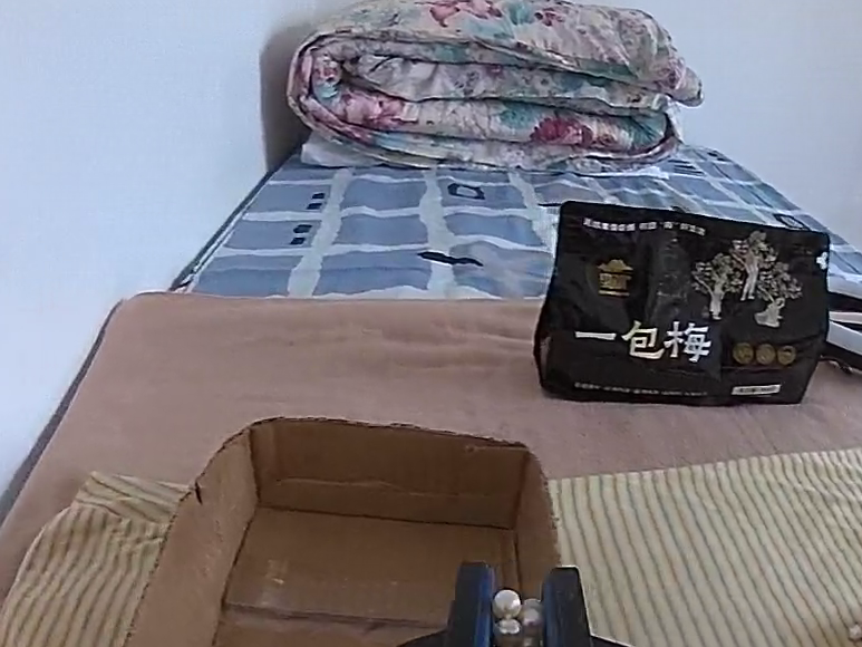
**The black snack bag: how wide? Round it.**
roughly 15 centimetres

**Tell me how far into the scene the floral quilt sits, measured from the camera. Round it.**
roughly 112 centimetres

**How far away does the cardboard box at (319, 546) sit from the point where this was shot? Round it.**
roughly 36 centimetres

